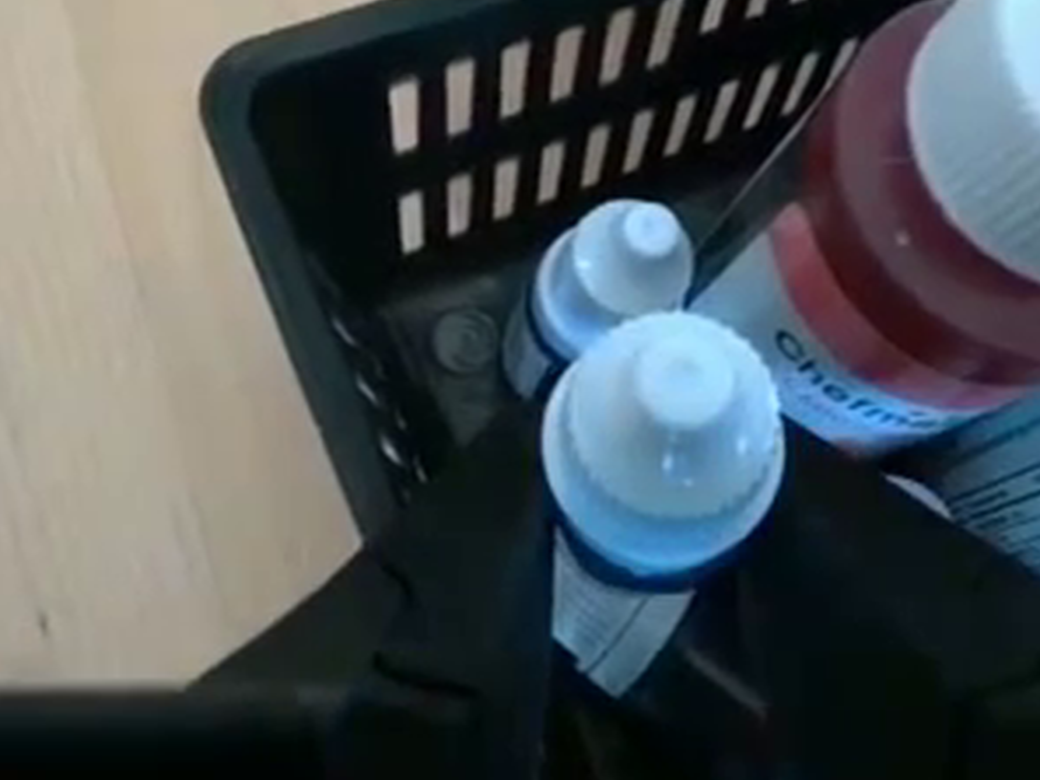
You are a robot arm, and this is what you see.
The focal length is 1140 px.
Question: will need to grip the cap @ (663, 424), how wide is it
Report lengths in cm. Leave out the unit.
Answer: 1.8

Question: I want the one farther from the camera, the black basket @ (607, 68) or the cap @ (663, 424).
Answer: black basket

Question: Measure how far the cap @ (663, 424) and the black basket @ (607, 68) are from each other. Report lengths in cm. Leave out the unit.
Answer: 8.1

